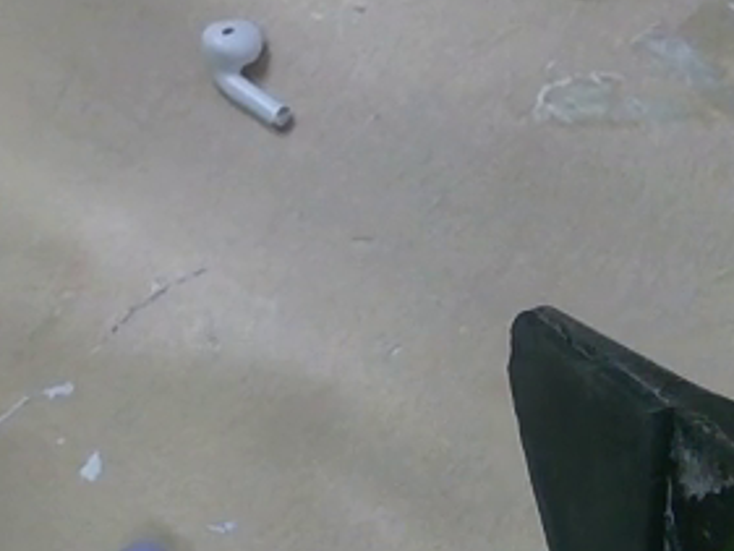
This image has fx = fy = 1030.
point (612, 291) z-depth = 0.246 m.
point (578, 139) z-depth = 0.254 m.
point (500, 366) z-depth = 0.246 m.
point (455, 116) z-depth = 0.260 m.
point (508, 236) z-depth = 0.252 m.
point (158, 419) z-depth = 0.256 m.
